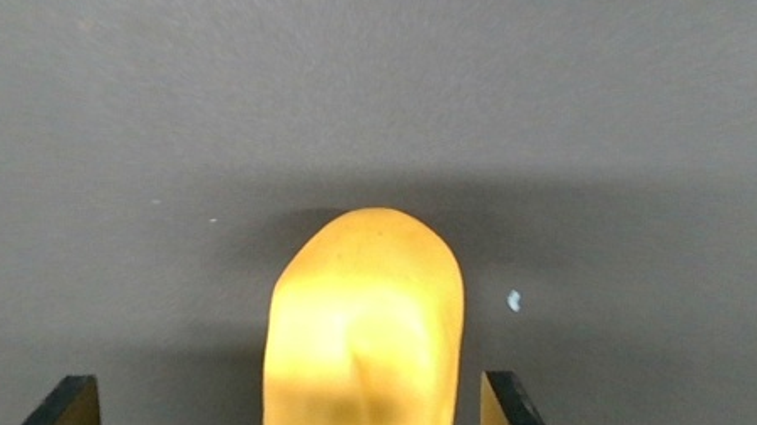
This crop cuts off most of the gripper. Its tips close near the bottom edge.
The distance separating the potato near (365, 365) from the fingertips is 1 inch.
